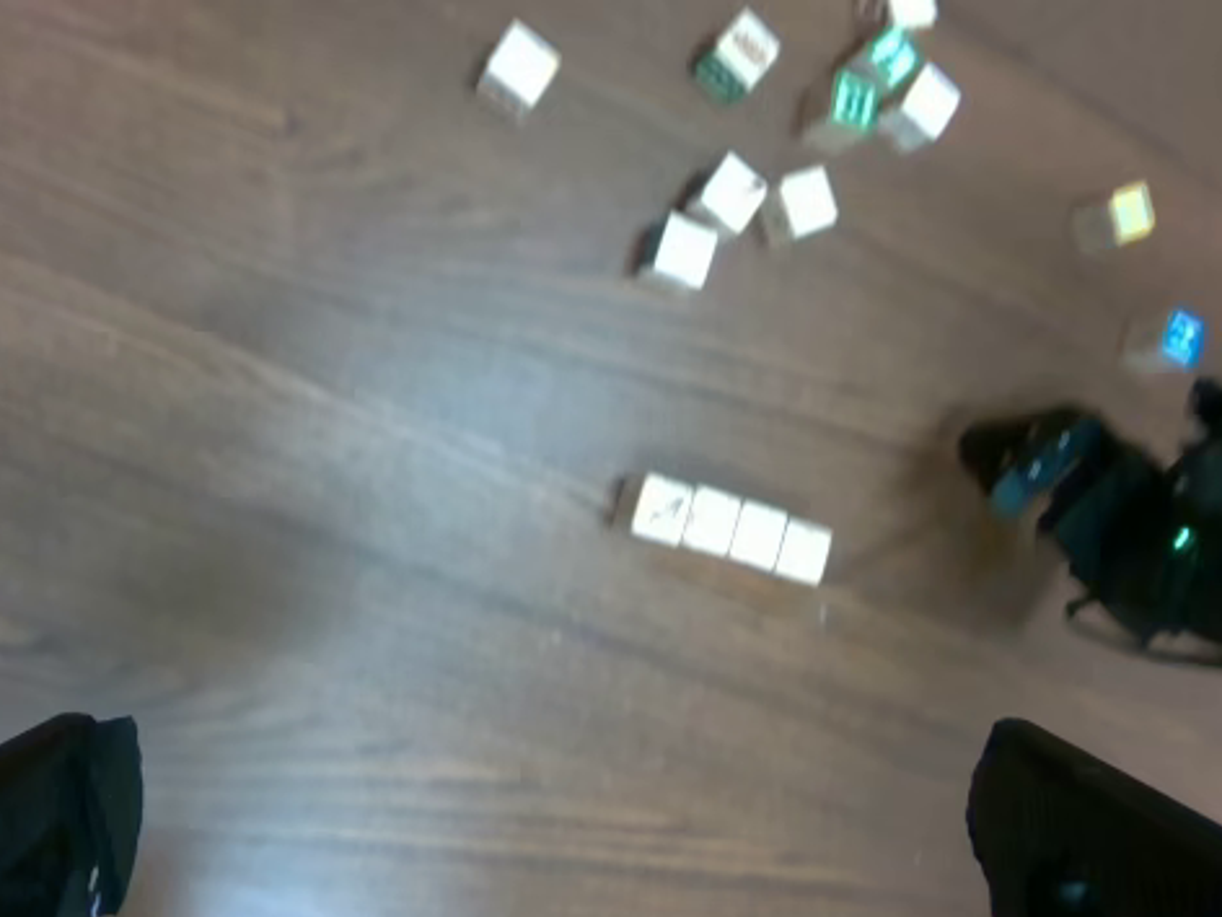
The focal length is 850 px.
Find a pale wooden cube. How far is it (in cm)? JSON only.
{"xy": [723, 205], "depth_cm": 46.6}
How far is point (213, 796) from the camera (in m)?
0.421
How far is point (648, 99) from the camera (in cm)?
48.5
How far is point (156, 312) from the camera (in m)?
0.413
